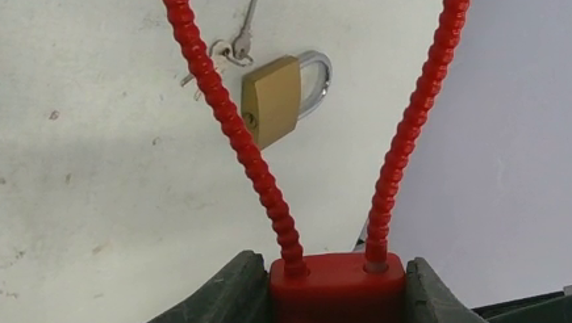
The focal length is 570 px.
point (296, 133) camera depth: 0.520 m
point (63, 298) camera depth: 0.388 m
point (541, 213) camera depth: 0.682 m
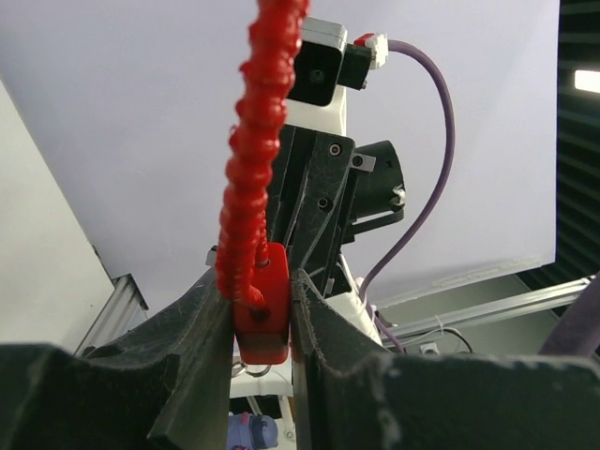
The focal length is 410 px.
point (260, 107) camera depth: 0.072 m
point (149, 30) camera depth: 0.650 m
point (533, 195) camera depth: 0.904 m
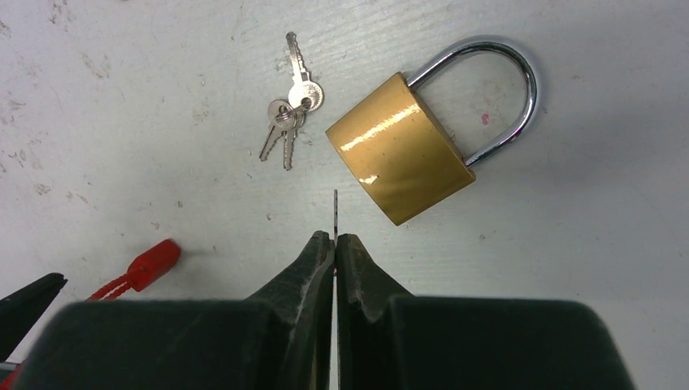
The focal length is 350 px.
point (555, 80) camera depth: 0.160 m
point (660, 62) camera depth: 0.146 m
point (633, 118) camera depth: 0.156 m
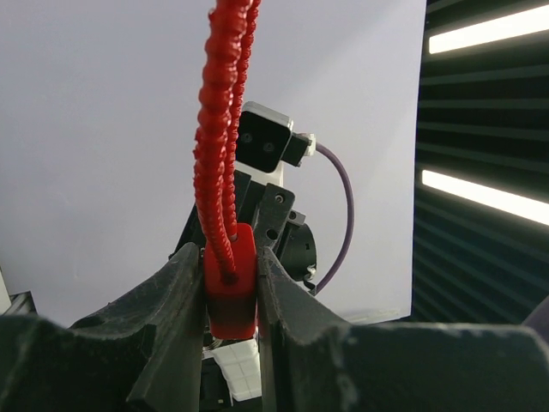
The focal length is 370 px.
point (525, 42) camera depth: 2.036 m
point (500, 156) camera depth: 2.292 m
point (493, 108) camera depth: 2.273 m
